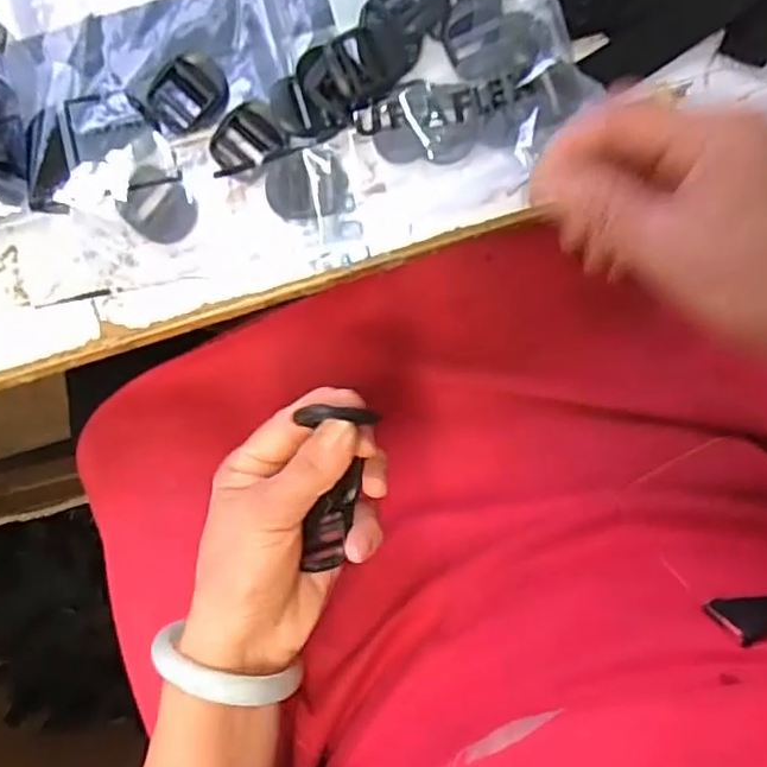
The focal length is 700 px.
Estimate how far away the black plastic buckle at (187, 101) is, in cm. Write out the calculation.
Opposite edges: (144, 97), (229, 97)
True span ≈ 4.3 cm
Apparent span = 229 - 144 = 85 px
Depth = focal length × true span / apparent span = 700 × 4.3 / 85 = 35.4 cm
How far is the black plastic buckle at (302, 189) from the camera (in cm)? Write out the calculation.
Opposite edges: (264, 184), (348, 184)
True span ≈ 4.2 cm
Apparent span = 348 - 264 = 84 px
Depth = focal length × true span / apparent span = 700 × 4.2 / 84 = 35.0 cm
